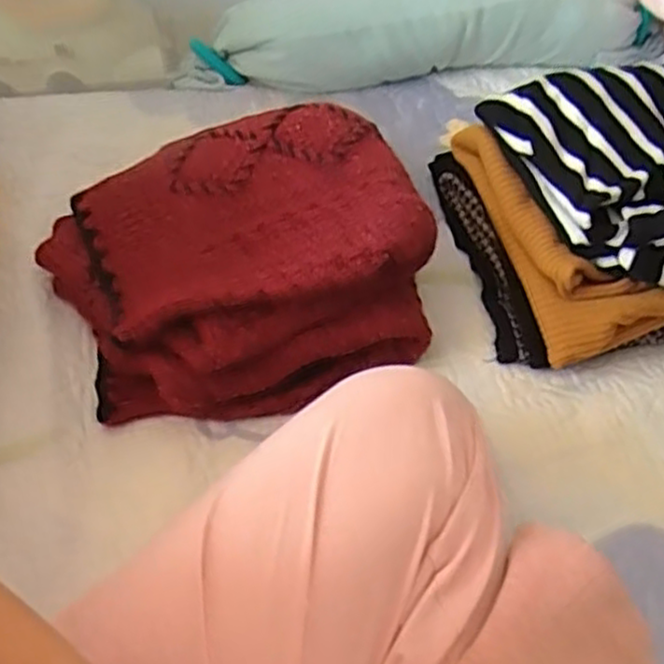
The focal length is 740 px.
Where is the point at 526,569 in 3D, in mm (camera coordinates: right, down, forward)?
(107, 131, 395)

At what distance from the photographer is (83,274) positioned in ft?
2.04

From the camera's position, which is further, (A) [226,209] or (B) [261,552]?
(A) [226,209]

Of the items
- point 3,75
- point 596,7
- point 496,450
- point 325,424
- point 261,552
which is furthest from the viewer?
point 3,75

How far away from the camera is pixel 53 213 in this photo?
0.69 metres

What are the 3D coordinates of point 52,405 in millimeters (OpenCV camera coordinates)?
(-216, 58, 591)

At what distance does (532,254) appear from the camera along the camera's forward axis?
600 mm

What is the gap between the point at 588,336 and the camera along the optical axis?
581mm

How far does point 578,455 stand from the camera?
21.75 inches

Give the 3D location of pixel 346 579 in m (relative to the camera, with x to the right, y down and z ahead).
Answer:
(0.008, 0.130, 0.383)

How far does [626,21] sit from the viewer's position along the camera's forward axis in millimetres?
827

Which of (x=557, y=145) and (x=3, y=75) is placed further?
(x=3, y=75)

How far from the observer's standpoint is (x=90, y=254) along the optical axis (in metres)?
0.62

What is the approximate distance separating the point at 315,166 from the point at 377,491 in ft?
1.03

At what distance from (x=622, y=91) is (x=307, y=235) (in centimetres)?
31.2

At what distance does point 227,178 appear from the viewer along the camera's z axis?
0.62 m

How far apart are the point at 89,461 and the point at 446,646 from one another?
1.031 feet

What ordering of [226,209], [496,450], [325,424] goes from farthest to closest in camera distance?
1. [226,209]
2. [496,450]
3. [325,424]

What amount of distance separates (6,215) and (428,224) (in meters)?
0.40

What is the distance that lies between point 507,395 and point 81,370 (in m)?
0.35

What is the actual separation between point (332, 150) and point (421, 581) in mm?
371

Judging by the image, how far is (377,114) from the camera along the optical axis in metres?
0.82

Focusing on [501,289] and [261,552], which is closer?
[261,552]
